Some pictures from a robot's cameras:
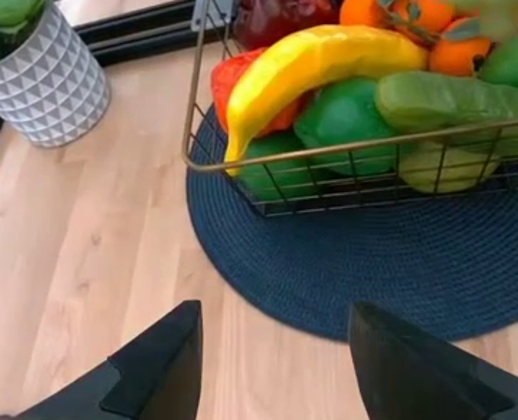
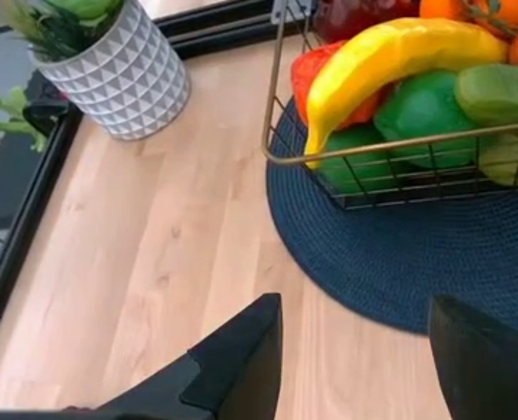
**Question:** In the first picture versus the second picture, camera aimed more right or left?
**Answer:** Right

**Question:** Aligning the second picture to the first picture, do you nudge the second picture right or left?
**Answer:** Left

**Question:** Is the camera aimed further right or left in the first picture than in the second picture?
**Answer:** Right

